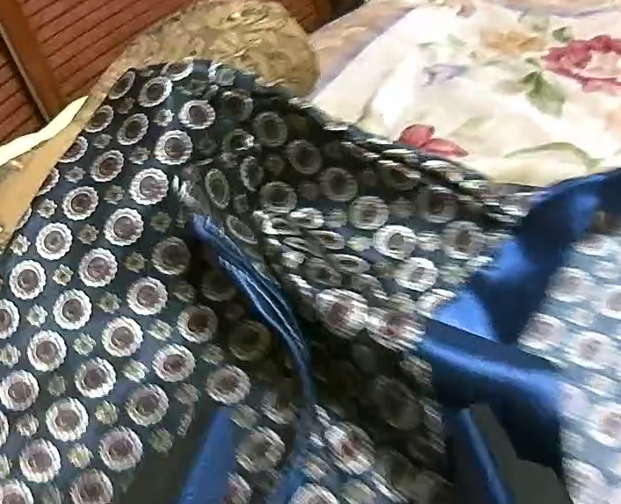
- depth of the spot at pixel (x=482, y=308) (cm): 19.1
- depth order the spot at pixel (x=490, y=298) vs the spot at pixel (x=382, y=175) - farther: spot at pixel (x=382, y=175)
- distance camera to the spot at pixel (x=509, y=362) (cm): 14.7
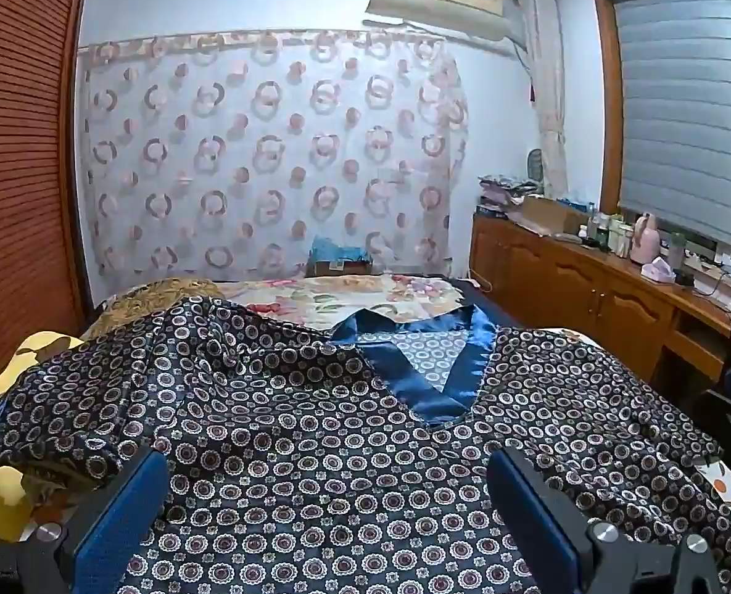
- depth of the spot at pixel (x=468, y=287) (cm): 160.4
- depth order the spot at pixel (x=248, y=400) vs the spot at pixel (x=600, y=295) - farther: spot at pixel (x=600, y=295)
- distance camera to the spot at pixel (x=327, y=173) (cm): 200.4
